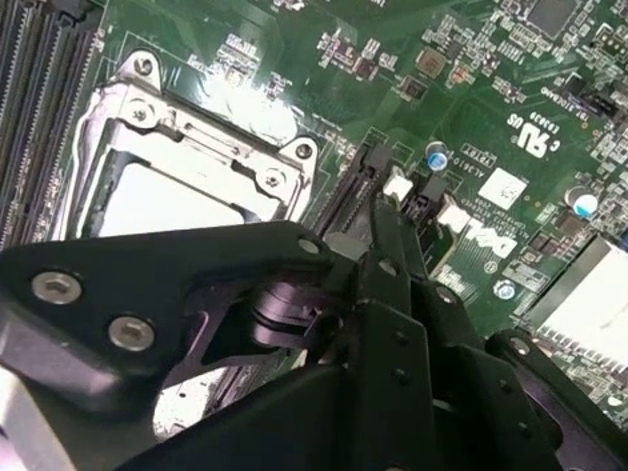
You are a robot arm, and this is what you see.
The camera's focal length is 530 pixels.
Quick one: the spot at pixel (543, 432) or the spot at pixel (604, 187), which is farther out from the camera? -> The spot at pixel (604, 187)
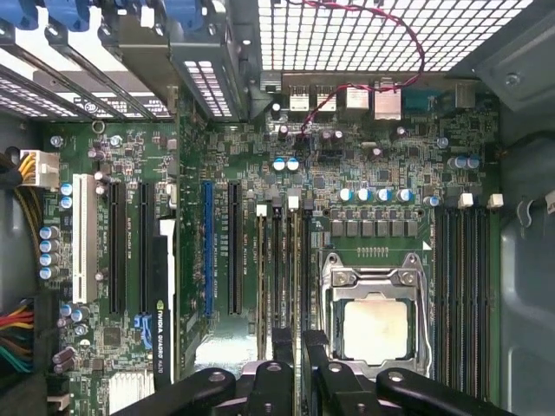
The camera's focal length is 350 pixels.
Quick one: the spot at pixel (173, 248) or the spot at pixel (106, 46), which is farther out from the camera? -> The spot at pixel (173, 248)
